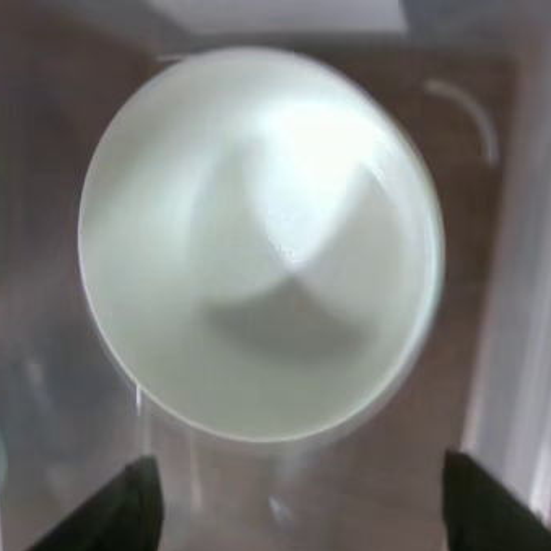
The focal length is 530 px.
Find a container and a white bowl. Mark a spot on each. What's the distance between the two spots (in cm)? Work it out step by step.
Container: pixel (498, 73), depth ≈ 19.2 cm
White bowl: pixel (259, 228), depth ≈ 19.8 cm
Difference across the image ≈ 10.4 cm
Depth difference = 19.8 - 19.2 = 0.6 cm
Distance = √(difference across the image² + depth difference²) = √(10.4² + 0.6²) = 10.4 cm
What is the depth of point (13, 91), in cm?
17.8
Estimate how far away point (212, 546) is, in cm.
27.7
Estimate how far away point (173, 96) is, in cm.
15.8
